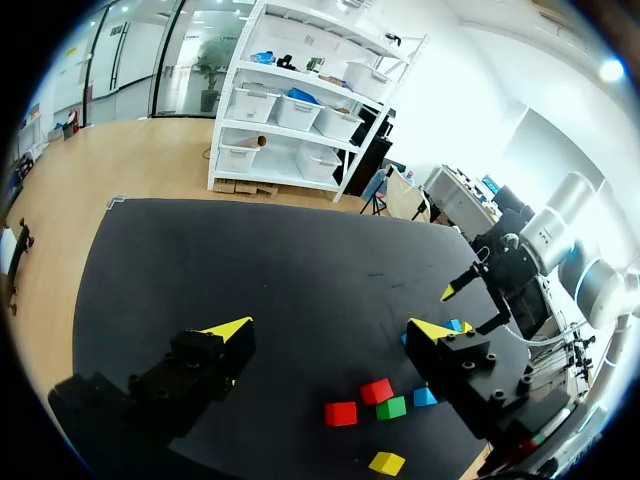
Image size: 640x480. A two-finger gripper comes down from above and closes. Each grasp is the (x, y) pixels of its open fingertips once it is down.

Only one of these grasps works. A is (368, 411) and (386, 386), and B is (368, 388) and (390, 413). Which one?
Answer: A

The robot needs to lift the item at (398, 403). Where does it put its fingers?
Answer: [[365, 378], [394, 421]]

